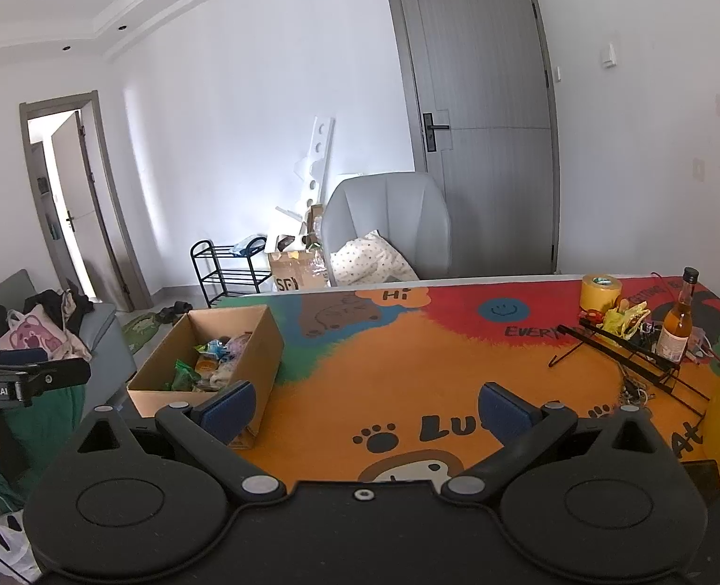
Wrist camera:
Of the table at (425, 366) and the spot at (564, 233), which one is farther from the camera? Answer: spot at (564, 233)
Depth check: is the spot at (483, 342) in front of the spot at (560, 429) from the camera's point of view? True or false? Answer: False.
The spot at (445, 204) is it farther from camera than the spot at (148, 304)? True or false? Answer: False.
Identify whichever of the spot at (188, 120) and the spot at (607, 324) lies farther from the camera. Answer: spot at (188, 120)
